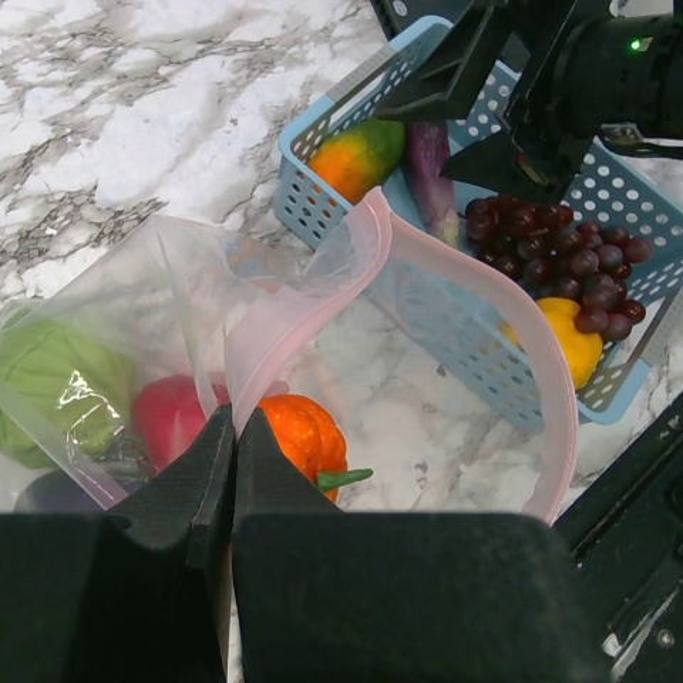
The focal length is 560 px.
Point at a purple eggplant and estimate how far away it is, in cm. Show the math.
Pixel: (427, 152)
Opposite edges: (410, 188), (451, 182)
Span in the image = sqrt((451 - 410)^2 + (188 - 182)^2) = 41 px
Real span: about 3.3 cm
Depth = focal length * real span / span in the image = 560 * 3.3 / 41 = 45.1 cm
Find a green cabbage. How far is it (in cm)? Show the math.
Pixel: (51, 370)
Opposite edges: (11, 457), (82, 331)
Span in the image = sqrt((82 - 11)^2 + (457 - 331)^2) = 145 px
Real span: about 7.9 cm
Depth = focal length * real span / span in the image = 560 * 7.9 / 145 = 30.5 cm
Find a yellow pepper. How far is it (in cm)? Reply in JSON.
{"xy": [582, 349], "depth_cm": 38.6}
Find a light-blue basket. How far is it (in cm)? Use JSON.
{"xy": [443, 319], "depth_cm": 39.7}
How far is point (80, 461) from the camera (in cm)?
30.0
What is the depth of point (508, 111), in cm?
29.5
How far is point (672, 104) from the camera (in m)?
0.255
